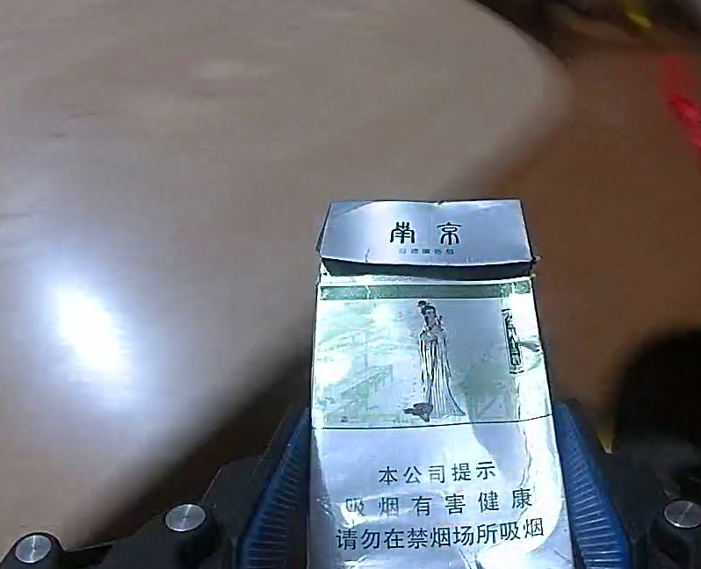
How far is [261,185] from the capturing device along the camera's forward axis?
0.714 ft

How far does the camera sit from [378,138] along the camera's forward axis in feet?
0.78

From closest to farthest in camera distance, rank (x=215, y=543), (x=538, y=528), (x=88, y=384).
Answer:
(x=215, y=543) → (x=538, y=528) → (x=88, y=384)

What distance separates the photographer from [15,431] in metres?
0.15

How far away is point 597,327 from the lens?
2.330ft

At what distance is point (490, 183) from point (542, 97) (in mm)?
82

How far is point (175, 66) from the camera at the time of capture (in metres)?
0.27

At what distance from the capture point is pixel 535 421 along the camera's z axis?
4.30 inches

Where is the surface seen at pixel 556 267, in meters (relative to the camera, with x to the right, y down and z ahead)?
(0.308, -0.026, 0.769)

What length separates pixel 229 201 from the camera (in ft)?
0.69

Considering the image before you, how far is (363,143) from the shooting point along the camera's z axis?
23.6 centimetres

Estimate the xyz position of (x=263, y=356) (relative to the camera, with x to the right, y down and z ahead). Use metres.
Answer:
(-0.029, 0.023, 0.173)

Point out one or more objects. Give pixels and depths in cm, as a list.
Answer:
- table [76,236]: 19.9 cm

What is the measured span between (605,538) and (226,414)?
12.0cm

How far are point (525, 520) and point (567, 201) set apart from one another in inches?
33.21

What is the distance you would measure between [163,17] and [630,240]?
2.569 ft

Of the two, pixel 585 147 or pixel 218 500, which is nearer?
pixel 218 500

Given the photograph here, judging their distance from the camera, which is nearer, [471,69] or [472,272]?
[472,272]
